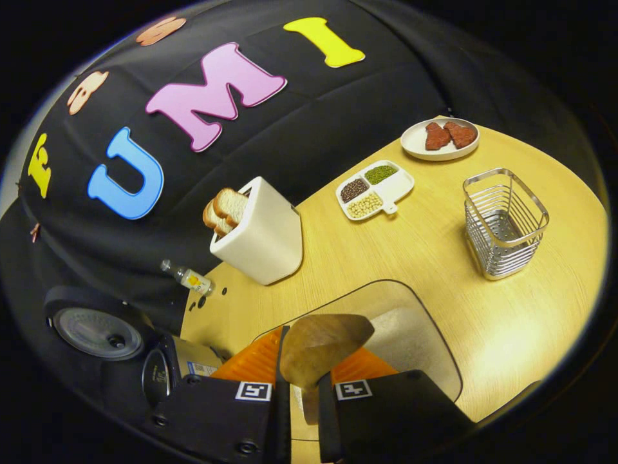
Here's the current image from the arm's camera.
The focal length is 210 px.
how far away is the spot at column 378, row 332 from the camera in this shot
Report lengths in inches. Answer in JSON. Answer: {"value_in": 8.9}
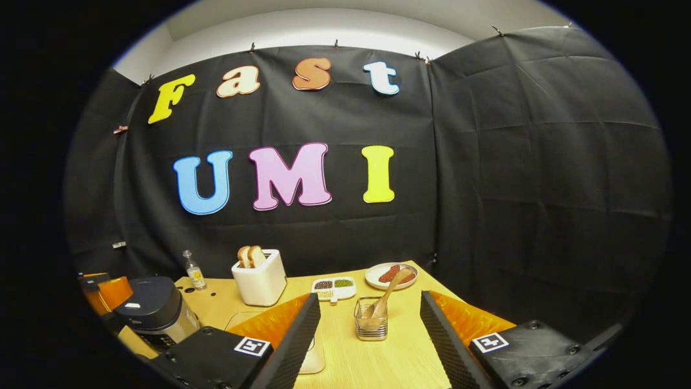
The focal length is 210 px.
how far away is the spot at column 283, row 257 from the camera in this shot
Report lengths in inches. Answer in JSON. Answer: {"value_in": 35.3}
